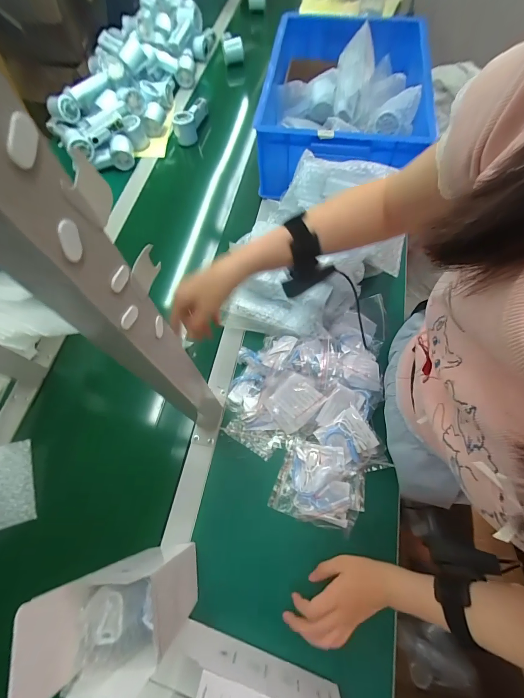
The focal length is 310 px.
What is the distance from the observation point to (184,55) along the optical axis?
0.854 m

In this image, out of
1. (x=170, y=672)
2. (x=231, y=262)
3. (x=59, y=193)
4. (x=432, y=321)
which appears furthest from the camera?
(x=170, y=672)

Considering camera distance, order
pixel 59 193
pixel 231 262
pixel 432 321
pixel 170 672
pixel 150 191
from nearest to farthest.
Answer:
pixel 59 193 → pixel 432 321 → pixel 231 262 → pixel 170 672 → pixel 150 191

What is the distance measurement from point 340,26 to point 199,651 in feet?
4.764

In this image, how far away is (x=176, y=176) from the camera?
3.366ft

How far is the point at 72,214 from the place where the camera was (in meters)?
0.140

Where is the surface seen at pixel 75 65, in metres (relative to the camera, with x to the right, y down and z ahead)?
(-0.834, -1.267, 1.367)

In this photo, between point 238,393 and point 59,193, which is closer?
point 59,193

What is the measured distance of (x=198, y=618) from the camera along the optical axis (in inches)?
16.31

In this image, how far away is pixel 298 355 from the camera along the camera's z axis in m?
0.516

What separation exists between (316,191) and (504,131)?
378 millimetres

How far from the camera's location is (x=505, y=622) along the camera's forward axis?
0.983 feet

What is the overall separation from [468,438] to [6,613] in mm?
1013

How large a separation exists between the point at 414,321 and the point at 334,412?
0.194m

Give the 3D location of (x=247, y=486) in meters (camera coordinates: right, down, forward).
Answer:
(-0.022, 0.220, 0.488)

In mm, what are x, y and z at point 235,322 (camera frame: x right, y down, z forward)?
(-49, -48, 559)

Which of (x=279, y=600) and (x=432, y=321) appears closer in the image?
(x=432, y=321)

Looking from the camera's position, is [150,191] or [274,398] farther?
[150,191]

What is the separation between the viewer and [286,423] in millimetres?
503

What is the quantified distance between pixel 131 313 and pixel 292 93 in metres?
0.809

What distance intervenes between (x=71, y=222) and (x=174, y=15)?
4.078 feet

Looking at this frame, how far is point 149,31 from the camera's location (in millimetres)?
832

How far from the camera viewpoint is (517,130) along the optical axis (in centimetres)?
16.9
